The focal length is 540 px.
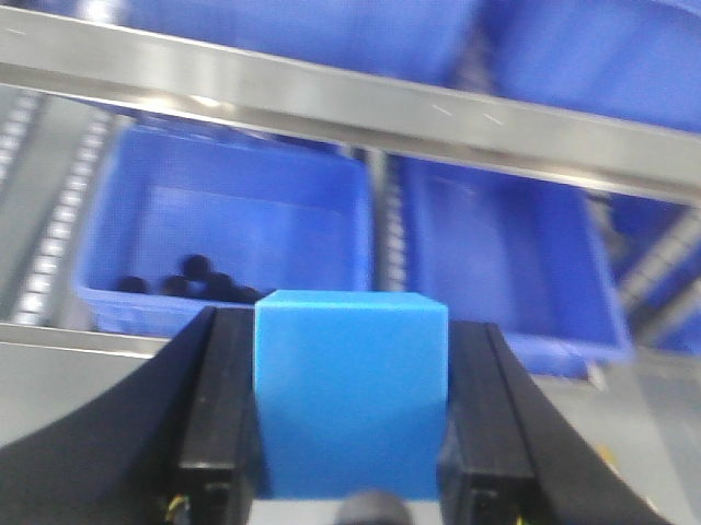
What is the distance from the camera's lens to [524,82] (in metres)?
0.593

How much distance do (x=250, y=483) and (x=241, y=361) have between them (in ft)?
0.069

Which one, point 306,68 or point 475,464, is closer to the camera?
point 475,464

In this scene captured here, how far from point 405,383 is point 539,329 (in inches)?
44.15

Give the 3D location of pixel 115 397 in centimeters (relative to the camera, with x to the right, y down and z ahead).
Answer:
(-3.3, 2.4, 8.2)

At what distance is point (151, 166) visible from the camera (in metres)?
1.041

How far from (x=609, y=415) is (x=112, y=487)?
1.267 metres

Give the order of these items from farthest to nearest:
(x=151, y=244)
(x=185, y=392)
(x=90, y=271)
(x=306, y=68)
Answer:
(x=151, y=244) → (x=90, y=271) → (x=306, y=68) → (x=185, y=392)

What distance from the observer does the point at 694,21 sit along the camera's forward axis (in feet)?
1.728

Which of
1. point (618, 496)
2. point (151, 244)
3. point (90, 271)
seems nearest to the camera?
point (618, 496)

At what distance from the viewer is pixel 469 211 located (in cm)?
126.8

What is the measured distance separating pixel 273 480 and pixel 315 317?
0.035m

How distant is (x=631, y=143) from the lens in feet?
2.071

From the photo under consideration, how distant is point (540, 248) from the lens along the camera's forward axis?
1.222m

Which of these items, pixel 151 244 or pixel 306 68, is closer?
pixel 306 68

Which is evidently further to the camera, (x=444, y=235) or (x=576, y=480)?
(x=444, y=235)

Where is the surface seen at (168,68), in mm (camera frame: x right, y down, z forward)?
(-168, -171, 539)

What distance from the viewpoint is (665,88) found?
0.573 meters

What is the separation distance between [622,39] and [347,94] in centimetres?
27.5

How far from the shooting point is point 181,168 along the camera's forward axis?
1.056 metres

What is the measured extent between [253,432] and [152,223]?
1.030m

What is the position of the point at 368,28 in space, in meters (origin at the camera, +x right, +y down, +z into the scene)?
(0.030, -0.206, 0.528)

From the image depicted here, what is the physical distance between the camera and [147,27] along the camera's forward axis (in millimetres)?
532
